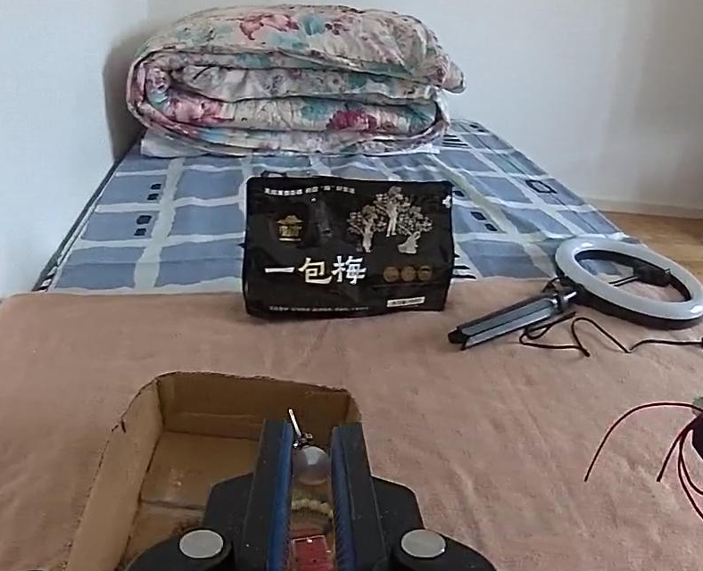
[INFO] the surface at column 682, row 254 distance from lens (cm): 173.2
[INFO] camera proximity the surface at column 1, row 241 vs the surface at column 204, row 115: surface at column 1, row 241
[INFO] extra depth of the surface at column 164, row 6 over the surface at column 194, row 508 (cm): 101.9
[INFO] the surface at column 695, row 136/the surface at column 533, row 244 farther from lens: surface at column 695, row 136
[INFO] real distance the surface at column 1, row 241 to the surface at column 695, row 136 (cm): 236.1
